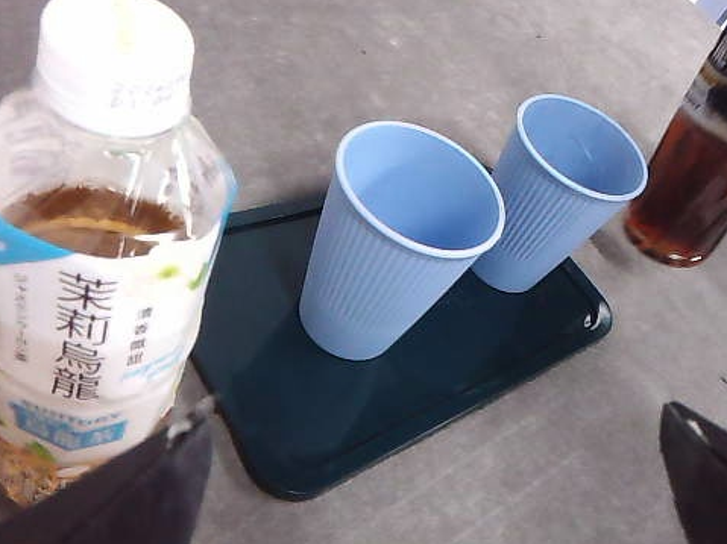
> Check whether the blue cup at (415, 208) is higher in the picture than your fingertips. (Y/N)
Y
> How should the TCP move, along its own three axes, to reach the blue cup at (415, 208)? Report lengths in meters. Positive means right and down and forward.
[-0.013, 0.030, 0.248]
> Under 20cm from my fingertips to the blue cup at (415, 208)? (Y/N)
N
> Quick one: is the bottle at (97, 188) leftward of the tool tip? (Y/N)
Y
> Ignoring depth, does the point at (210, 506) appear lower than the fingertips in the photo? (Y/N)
Y
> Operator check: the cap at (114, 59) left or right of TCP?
left
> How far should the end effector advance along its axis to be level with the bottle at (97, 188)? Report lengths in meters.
0.049
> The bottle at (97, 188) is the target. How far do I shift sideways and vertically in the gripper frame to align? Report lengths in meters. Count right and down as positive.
[-0.079, -0.031]
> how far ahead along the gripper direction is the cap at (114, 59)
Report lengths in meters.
0.042
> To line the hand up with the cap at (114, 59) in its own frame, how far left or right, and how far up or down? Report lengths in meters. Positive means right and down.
[-0.067, -0.060]
